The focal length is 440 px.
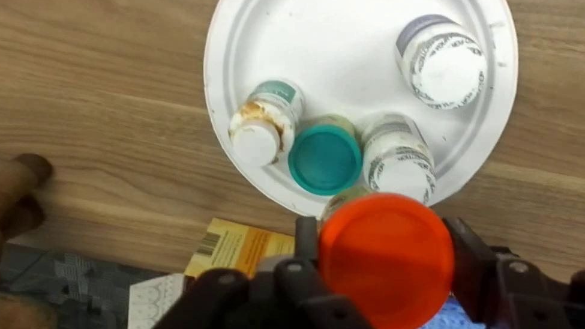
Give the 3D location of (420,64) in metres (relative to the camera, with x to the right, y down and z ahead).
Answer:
(0.070, -0.054, 0.240)

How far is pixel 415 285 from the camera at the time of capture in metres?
0.15

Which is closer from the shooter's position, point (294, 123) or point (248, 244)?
point (294, 123)

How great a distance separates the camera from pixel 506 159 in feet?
1.12

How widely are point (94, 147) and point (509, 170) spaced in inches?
13.55

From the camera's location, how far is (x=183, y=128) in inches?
14.39

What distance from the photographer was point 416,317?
151 millimetres

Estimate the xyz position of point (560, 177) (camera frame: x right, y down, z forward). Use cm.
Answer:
(21.0, 1.0, 34.1)

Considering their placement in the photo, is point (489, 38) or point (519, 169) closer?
point (489, 38)

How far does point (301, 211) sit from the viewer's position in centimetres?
36.1

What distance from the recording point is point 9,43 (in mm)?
356

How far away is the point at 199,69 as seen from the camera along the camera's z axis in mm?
345

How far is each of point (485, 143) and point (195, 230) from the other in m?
0.26

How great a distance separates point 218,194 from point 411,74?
8.16 inches

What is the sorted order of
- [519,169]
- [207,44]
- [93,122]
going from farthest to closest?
[93,122], [519,169], [207,44]

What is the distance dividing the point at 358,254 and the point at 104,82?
287mm

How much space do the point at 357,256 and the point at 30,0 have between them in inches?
12.92

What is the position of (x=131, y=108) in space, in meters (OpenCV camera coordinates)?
(-0.132, -0.046, 0.365)

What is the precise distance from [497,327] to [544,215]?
11.46 inches

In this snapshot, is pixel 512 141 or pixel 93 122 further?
pixel 93 122

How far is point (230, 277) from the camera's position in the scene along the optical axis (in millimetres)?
115

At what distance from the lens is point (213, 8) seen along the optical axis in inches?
12.81

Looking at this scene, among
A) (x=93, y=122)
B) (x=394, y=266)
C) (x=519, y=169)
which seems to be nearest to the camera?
(x=394, y=266)
